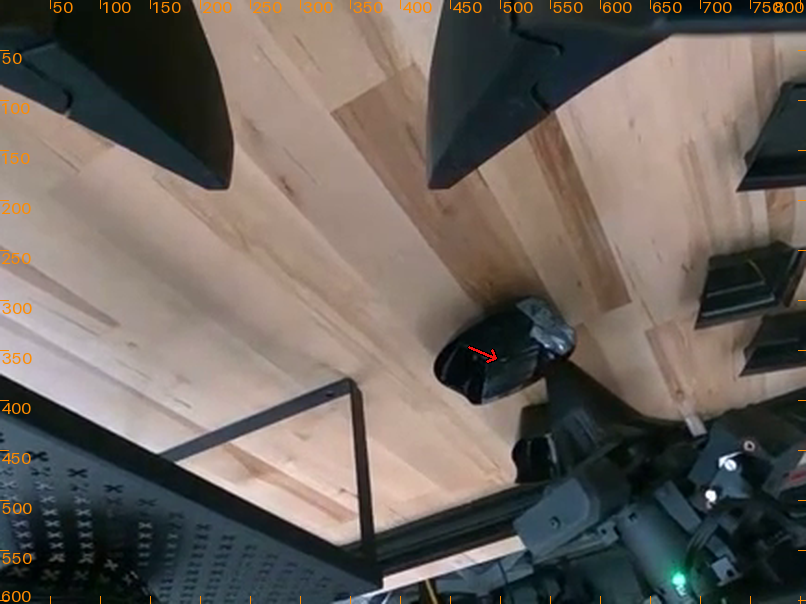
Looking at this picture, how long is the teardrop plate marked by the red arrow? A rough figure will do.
3 inches

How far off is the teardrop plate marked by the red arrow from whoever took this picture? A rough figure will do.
15 inches

